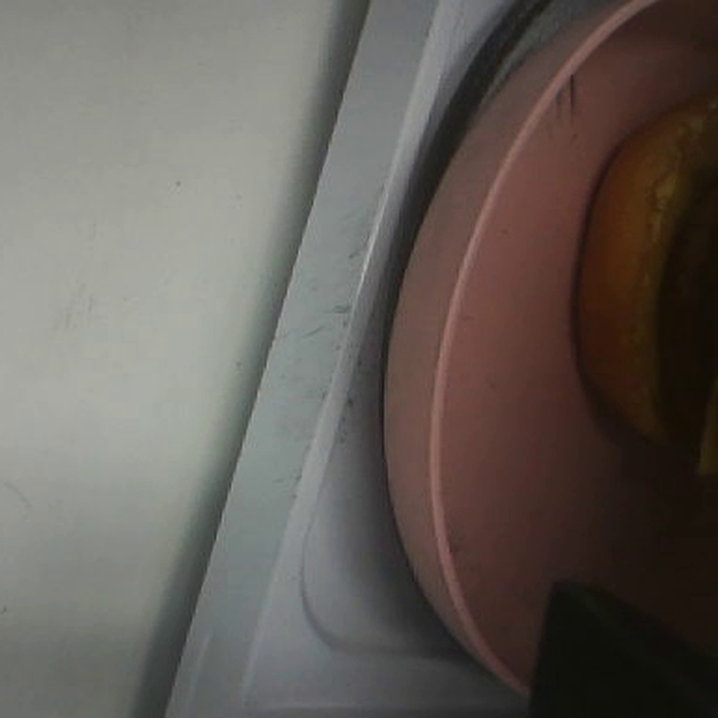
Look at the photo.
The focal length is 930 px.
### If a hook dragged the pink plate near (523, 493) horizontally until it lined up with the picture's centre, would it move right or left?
Left

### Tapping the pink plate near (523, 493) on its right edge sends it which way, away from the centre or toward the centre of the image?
Toward the centre

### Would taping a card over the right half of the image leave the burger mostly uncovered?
No

